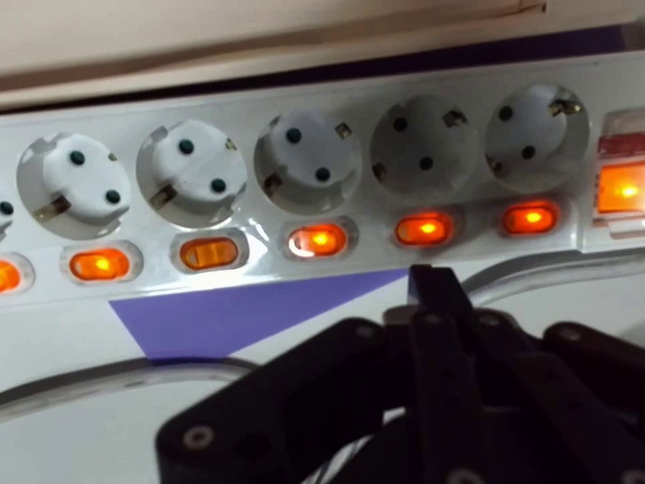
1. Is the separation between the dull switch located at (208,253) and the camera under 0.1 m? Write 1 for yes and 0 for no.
0
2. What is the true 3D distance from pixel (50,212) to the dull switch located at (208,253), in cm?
About 6.2 cm.
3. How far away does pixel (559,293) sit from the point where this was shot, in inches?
About 9.5 in.
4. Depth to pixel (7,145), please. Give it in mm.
About 176 mm.
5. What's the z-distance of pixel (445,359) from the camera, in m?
About 0.101 m.
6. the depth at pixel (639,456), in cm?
About 7.2 cm.
